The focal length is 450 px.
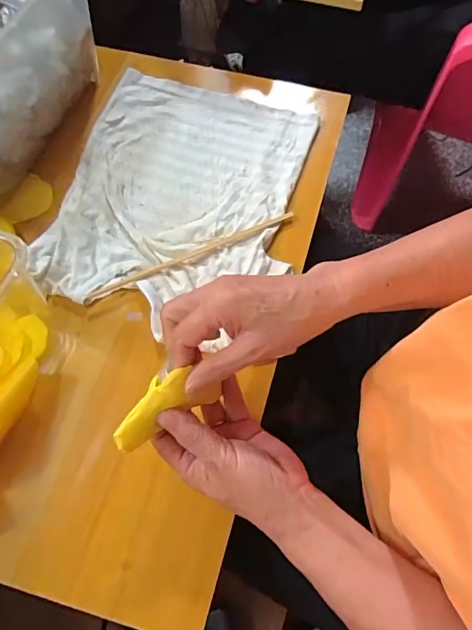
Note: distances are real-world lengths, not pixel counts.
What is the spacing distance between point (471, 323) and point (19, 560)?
386mm

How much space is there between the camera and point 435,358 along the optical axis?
0.29 m

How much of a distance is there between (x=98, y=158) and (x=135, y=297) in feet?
0.61

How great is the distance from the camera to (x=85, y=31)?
1.806ft

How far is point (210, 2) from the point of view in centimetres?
76.6

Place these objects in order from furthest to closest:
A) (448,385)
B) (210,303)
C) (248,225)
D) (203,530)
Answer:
(248,225)
(203,530)
(210,303)
(448,385)

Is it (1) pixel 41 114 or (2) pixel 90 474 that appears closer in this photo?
(2) pixel 90 474

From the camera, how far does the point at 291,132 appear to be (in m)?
0.53

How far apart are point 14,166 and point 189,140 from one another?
195 mm

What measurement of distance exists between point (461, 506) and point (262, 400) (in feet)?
0.72

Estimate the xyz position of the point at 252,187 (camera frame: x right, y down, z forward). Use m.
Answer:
(0.019, -0.145, 0.507)

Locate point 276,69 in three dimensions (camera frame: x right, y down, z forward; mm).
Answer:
(81, -476, 863)

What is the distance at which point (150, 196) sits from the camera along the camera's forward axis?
512 millimetres

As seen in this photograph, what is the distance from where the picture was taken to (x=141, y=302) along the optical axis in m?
0.46

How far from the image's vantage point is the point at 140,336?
0.45m

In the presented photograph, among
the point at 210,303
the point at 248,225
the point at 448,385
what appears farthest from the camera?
the point at 248,225

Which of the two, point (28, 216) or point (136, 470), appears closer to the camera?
point (136, 470)

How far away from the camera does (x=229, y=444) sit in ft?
1.10

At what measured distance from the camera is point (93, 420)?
1.377ft

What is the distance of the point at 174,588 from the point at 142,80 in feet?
1.85

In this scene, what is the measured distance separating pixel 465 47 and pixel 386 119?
13.31 inches

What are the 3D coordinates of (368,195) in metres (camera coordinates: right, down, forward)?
(0.310, -0.279, 1.029)

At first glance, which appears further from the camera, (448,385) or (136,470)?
(136,470)
